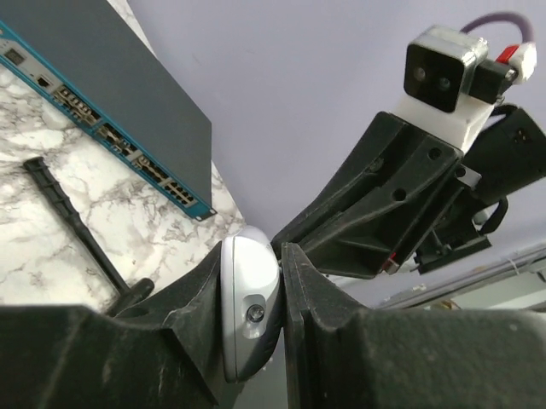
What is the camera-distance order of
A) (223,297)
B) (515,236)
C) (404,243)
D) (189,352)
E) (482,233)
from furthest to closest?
(515,236) > (482,233) > (404,243) > (223,297) > (189,352)

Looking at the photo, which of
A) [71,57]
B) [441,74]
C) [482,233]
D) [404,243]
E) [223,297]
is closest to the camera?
[223,297]

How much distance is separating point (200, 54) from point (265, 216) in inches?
16.91

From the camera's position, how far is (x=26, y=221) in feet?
1.095

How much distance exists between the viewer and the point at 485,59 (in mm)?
194

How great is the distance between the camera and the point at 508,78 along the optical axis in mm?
193

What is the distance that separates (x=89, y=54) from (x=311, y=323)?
55.3 cm

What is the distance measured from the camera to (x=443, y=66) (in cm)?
20.0

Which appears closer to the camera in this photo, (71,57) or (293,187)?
(71,57)

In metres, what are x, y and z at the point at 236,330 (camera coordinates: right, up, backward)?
(-0.011, -0.035, -0.096)

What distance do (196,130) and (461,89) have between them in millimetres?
580

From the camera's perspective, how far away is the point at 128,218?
1.538 ft

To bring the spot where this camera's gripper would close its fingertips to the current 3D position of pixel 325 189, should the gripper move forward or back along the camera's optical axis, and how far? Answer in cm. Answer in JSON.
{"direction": "forward", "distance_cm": 6.1}

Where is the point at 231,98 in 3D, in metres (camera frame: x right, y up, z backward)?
(-0.107, 0.271, -0.818)

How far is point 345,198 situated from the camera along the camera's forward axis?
8.31 inches

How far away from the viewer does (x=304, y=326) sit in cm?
6.9

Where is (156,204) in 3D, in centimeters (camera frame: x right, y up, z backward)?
(-19.4, 0.7, -54.4)

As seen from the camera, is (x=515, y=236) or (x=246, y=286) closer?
(x=246, y=286)

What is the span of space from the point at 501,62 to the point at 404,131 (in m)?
0.064

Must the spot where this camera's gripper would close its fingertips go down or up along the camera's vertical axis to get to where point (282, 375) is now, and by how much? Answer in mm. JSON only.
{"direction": "down", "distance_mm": 311}

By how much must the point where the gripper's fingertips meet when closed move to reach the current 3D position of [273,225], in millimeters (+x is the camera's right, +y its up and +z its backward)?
(1, -25, -722)

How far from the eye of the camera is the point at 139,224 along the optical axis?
1.587 feet

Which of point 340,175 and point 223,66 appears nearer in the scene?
point 340,175

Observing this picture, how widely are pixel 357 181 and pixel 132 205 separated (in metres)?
0.381

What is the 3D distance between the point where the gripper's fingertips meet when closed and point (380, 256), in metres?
0.109

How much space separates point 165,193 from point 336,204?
428 mm

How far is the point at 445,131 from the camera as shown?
0.217 meters
